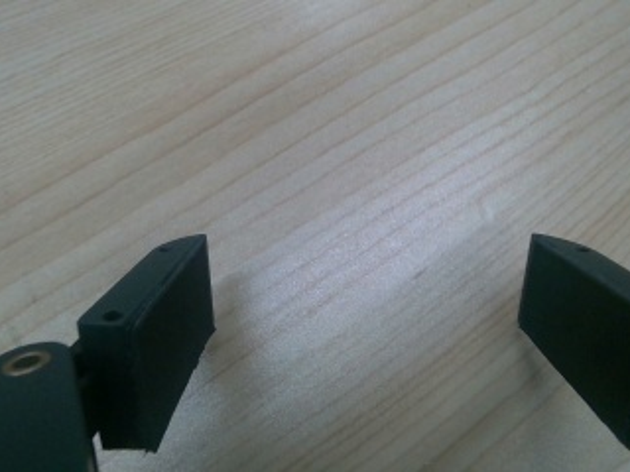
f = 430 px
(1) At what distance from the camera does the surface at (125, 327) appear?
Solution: 62 millimetres
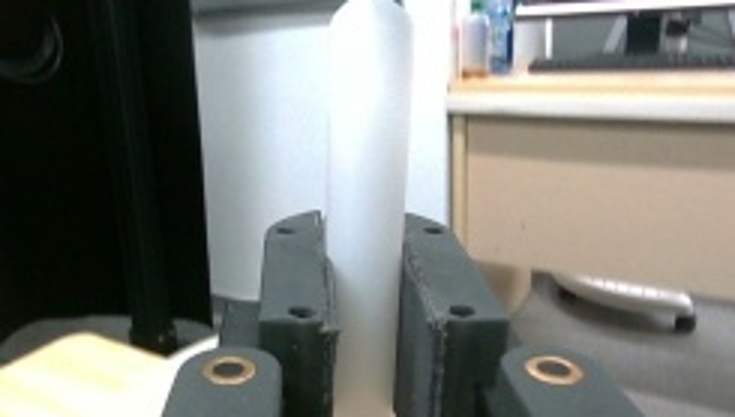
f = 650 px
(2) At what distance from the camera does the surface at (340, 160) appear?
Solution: 91 millimetres
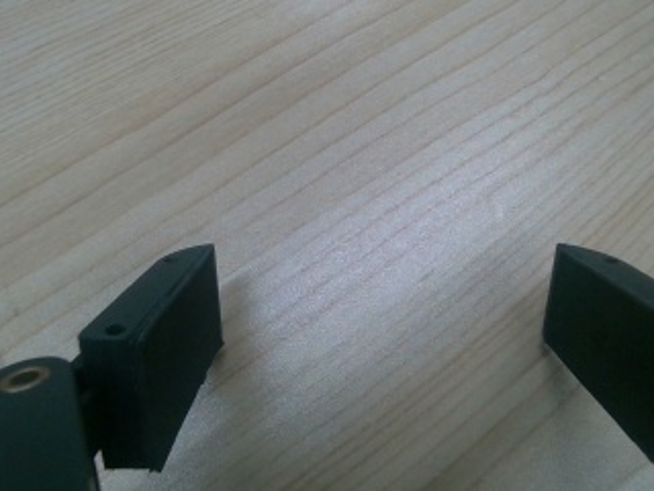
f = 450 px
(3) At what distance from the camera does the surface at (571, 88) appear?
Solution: 131 millimetres
